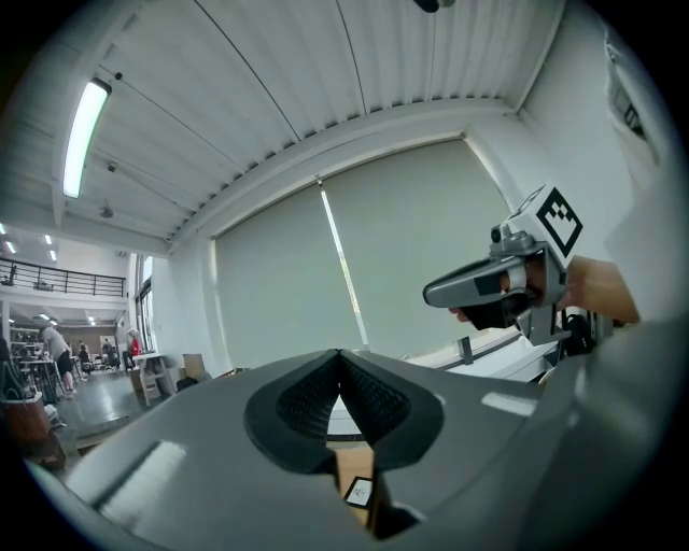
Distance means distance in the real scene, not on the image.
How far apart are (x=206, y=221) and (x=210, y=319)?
135.3cm

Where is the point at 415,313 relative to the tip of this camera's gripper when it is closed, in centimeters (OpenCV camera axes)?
(61.9, 29.9, 116.5)

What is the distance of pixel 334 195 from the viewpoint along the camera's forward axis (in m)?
1.59

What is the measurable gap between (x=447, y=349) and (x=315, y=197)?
2025 mm

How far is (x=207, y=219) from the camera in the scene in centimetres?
181.8

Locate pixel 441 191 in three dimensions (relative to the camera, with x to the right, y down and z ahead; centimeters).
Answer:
(96.3, -77.1, 130.3)

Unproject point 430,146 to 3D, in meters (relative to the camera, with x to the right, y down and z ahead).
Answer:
(0.966, -1.354, 1.362)

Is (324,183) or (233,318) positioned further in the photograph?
(233,318)

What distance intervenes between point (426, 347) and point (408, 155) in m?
1.88

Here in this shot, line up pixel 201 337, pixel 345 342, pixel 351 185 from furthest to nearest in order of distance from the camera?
pixel 201 337 → pixel 351 185 → pixel 345 342

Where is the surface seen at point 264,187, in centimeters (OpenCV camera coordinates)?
(-88.6, -98.2, 166.6)

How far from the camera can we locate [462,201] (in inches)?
48.88

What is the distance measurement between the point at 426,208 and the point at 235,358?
279.1 cm

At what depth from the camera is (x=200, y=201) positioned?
1.72m

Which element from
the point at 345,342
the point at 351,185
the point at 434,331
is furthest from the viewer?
the point at 351,185

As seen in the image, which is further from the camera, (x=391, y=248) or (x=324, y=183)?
(x=324, y=183)

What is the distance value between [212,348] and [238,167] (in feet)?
7.31

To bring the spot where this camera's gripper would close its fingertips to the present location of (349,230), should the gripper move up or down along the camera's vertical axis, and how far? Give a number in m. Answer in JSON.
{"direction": "up", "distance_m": 0.445}

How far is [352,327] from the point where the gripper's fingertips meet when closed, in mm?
1373

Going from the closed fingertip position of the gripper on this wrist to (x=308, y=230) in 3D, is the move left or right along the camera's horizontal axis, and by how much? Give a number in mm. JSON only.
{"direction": "left", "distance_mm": 338}

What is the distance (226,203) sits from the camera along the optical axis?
1.72 meters

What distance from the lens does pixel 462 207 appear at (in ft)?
4.07

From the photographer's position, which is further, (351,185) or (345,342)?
(351,185)

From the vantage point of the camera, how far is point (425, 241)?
130.8 cm

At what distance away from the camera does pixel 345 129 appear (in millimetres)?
1318

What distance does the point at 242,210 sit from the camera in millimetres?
1743

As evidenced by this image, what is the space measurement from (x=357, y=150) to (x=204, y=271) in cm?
242.8
